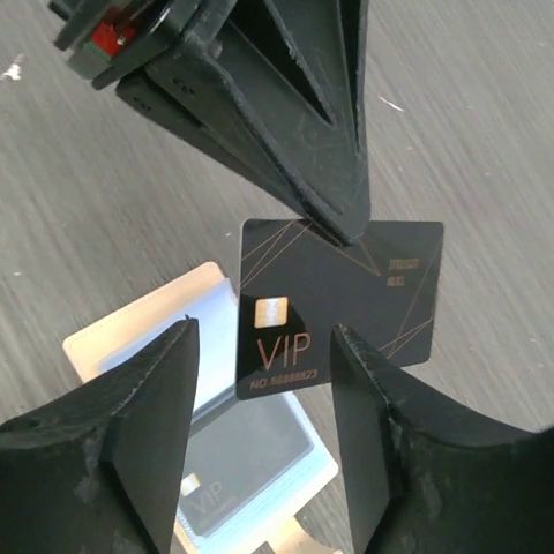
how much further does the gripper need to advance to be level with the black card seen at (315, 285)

13 millimetres

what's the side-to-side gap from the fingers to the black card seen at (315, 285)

17 millimetres to the right

